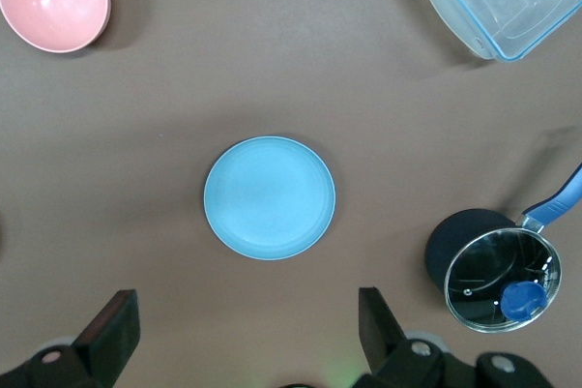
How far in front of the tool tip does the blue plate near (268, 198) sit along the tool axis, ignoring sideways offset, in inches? 16.7 inches.
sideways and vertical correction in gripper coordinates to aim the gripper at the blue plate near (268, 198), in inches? Right by 0.2 inches and down by 2.2 inches.
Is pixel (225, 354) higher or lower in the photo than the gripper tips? Lower.
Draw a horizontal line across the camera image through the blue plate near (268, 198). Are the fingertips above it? No.
